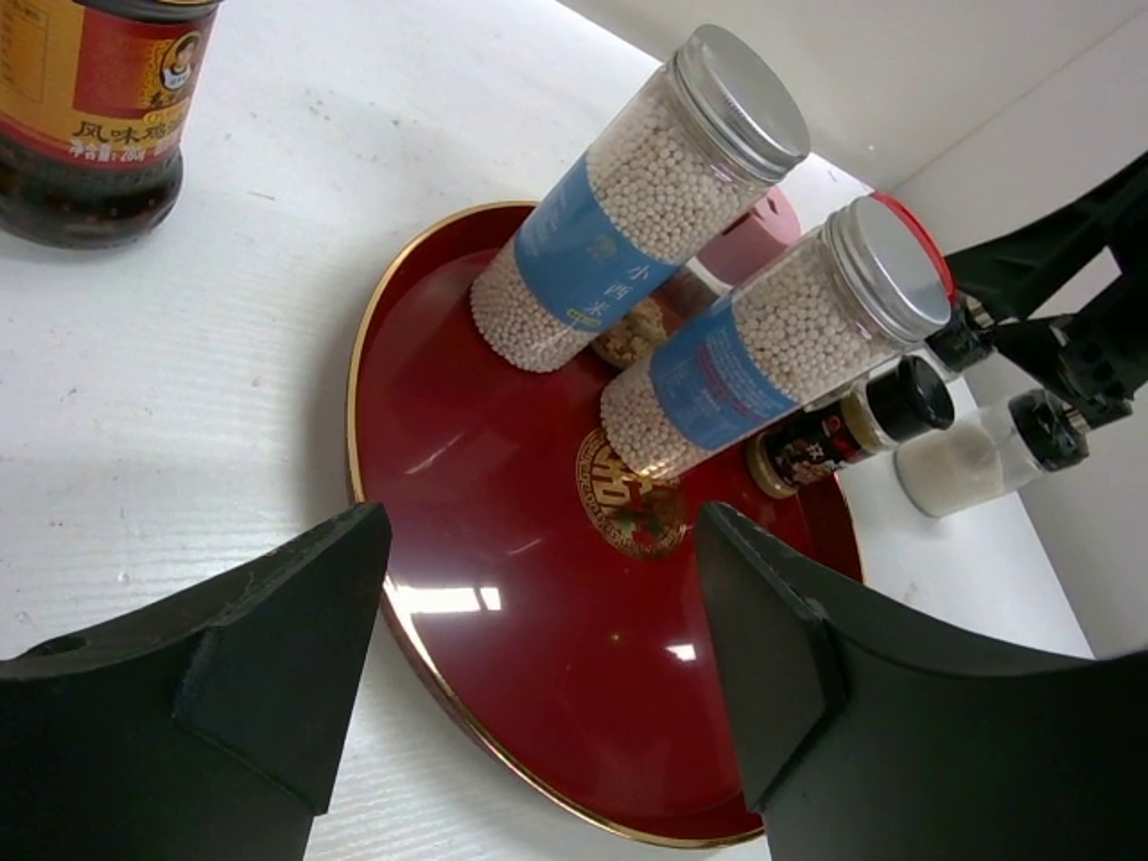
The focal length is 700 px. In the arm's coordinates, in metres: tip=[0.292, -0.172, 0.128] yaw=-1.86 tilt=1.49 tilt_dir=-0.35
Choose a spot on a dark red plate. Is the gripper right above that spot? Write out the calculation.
Dark red plate: at (544, 596)
Going straight down, the gripper lands at: (336, 650)
Offset right in the picture ≈ 0.080 m
Offset up in the picture ≈ 0.035 m
Picture right, in the arm's axes = (cos(yaw), sin(yaw)) = (cos(-1.86), sin(-1.86)) = (-0.285, -0.958)
Picture up, in the arm's axes = (-sin(yaw), cos(yaw)) = (0.958, -0.285)
Move = offset right × picture right + offset up × picture up = 0.080 × (-0.285, -0.958) + 0.035 × (0.958, -0.285) = (0.011, -0.087) m
Target = tip + move = (0.292, -0.172) + (0.011, -0.087) = (0.303, -0.259) m
Distance to move = √(0.011² + (-0.087)²) = 0.088 m
Lined up (within 0.02 m)? 0.088 ≥ 0.02, so no
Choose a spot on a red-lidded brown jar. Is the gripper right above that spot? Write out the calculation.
Red-lidded brown jar: at (97, 72)
Going straight down, the gripper lands at: (336, 650)
Offset right in the picture ≈ -0.114 m
Offset up in the picture ≈ 0.107 m
Picture right, in the arm's axes = (cos(yaw), sin(yaw)) = (cos(-1.86), sin(-1.86)) = (-0.285, -0.958)
Picture up, in the arm's axes = (-sin(yaw), cos(yaw)) = (0.958, -0.285)
Move = offset right × picture right + offset up × picture up = -0.114 × (-0.285, -0.958) + 0.107 × (0.958, -0.285) = (0.135, 0.079) m
Target = tip + move = (0.292, -0.172) + (0.135, 0.079) = (0.427, -0.093) m
Distance to move = √(0.135² + 0.079²) = 0.156 m
Lined up (within 0.02 m)? 0.156 ≥ 0.02, so no
